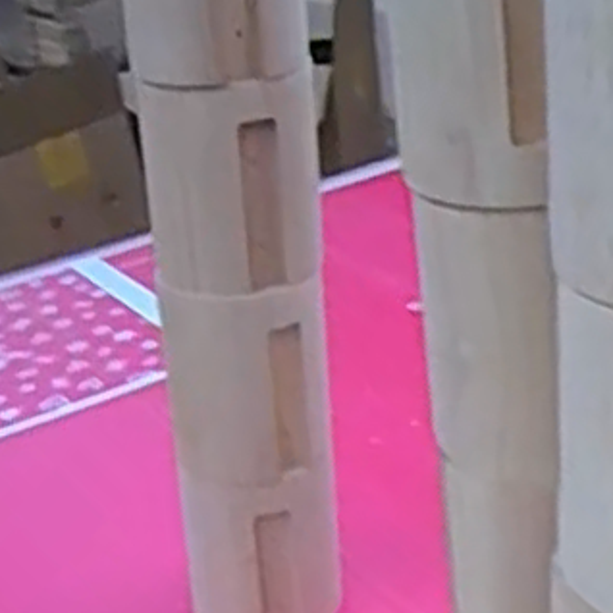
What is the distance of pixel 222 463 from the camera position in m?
0.64

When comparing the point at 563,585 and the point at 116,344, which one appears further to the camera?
the point at 116,344

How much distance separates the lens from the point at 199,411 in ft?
2.09

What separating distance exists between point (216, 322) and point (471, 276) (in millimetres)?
218

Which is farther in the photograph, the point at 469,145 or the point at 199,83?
the point at 199,83

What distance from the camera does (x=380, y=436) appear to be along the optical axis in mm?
832

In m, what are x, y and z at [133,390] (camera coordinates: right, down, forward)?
(-0.130, 0.063, 0.984)

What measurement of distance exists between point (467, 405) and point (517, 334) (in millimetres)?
34

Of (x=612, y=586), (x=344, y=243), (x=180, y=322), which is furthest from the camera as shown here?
(x=344, y=243)

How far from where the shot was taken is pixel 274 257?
0.60 meters

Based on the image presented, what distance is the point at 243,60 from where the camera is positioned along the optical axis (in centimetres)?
57.1

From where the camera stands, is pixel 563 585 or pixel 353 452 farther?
pixel 353 452

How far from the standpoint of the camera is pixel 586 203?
32.7 centimetres

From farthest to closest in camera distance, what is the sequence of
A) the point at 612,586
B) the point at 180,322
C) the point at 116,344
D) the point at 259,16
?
1. the point at 116,344
2. the point at 180,322
3. the point at 259,16
4. the point at 612,586

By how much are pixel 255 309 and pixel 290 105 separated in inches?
3.76

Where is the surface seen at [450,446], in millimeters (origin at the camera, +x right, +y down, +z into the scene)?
(50, 49, 451)

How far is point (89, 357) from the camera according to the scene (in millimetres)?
1046

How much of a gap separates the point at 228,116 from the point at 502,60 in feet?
0.71

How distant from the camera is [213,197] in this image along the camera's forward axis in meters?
0.59

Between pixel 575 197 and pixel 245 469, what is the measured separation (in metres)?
0.33

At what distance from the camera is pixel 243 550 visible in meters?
0.65

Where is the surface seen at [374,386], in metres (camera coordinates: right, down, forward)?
(0.043, 0.051, 0.824)

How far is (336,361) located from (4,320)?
454 mm
